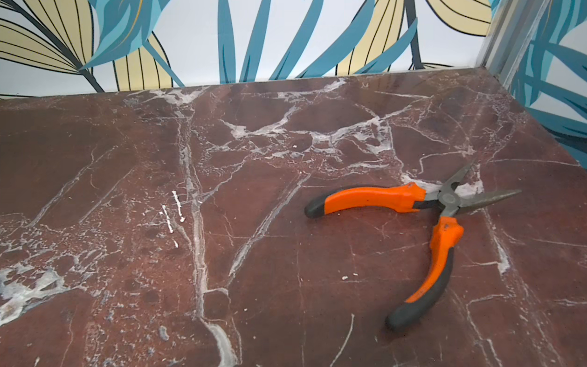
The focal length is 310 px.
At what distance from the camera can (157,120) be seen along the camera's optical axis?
34.9cm

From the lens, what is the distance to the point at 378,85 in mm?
390

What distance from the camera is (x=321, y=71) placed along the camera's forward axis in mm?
445

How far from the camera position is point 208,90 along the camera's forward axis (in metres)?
0.390

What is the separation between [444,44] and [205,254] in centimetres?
40.2

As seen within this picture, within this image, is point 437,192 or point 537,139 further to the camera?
point 537,139

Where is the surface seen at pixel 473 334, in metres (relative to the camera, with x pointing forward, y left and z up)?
(0.188, -0.107, -0.085)

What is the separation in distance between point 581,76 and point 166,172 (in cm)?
42.5

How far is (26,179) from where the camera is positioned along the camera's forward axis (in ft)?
0.935

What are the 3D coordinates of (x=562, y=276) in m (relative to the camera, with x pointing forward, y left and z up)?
(0.216, -0.179, -0.059)

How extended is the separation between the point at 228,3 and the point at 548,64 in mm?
374

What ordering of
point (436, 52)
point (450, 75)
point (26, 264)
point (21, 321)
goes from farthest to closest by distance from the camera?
point (436, 52) → point (450, 75) → point (26, 264) → point (21, 321)

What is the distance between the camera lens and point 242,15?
0.395 meters

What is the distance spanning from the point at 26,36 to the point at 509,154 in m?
0.550

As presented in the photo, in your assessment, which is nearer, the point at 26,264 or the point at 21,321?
the point at 21,321

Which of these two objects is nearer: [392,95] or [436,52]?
[392,95]

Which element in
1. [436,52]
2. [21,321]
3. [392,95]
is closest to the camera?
[21,321]

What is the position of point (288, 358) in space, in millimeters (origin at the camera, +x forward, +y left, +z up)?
(178, 3, -96)

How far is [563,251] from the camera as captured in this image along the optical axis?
23.0 centimetres

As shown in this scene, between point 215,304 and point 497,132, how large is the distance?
305mm

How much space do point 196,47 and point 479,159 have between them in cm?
34.5

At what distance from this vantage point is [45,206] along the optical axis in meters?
0.261

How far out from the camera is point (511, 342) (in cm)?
18.6
